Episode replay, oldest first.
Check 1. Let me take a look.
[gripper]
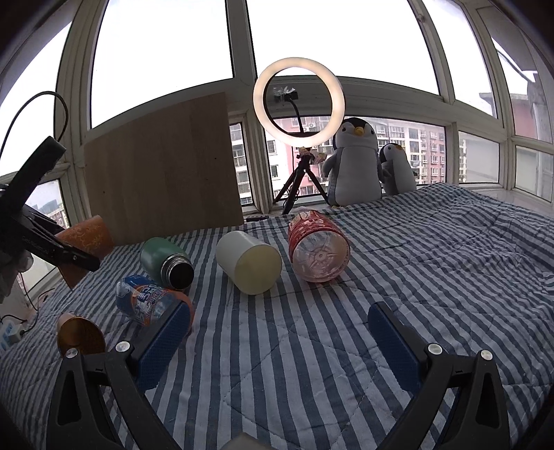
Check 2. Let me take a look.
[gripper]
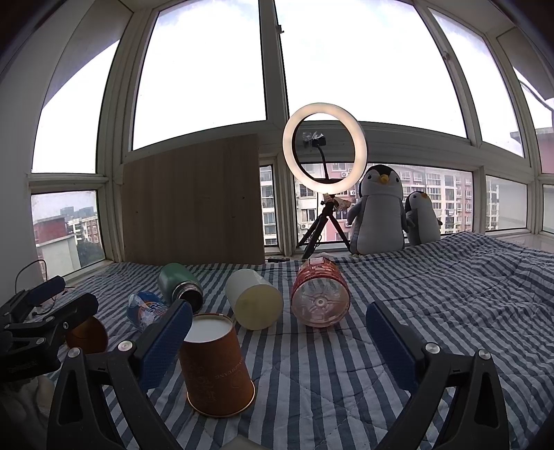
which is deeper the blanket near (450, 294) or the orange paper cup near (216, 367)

the blanket

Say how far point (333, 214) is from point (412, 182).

37.4 cm

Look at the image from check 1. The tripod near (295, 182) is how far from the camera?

58.8 cm

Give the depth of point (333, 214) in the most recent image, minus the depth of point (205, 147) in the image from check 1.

10.0 cm

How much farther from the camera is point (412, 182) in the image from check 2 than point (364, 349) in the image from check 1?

50.1 cm

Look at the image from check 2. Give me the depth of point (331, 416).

13.9 cm

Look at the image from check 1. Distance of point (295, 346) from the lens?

20.4 cm

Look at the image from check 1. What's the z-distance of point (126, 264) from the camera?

44.7 cm

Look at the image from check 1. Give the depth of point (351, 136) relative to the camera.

57.2 cm

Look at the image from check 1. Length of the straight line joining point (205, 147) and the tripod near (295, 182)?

27.8 cm

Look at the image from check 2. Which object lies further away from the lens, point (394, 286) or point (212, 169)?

point (212, 169)

